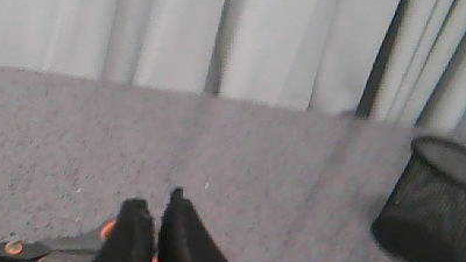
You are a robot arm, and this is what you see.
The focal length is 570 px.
quick one: wrist camera frame, up or down for the fingers to point at the scissors at x=8, y=248

Down.

Where does the scissors at x=8, y=248 sit laterally compared with the fingertips, in centimetres? No need to be exact.

Left by 9 cm.

Advance the TCP 37 cm along its approach direction: would it remain short of the scissors at x=8, y=248? Return a boolean.

False

